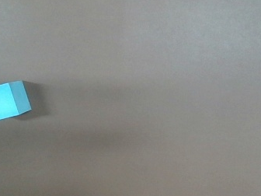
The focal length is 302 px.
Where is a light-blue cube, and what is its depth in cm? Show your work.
Position in the image: (4, 101)
Edges: (0, 84), (9, 118)
Span in pixels = √((9 − 0)² + (118 − 84)²) = 35 px
True span ≈ 6.3 cm
Distance from the camera = focal length × true span / span in pixels = 302 × 6.3 / 35 = 54.4 cm
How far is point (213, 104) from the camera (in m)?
0.598
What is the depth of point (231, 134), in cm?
60.8
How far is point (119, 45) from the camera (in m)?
0.581
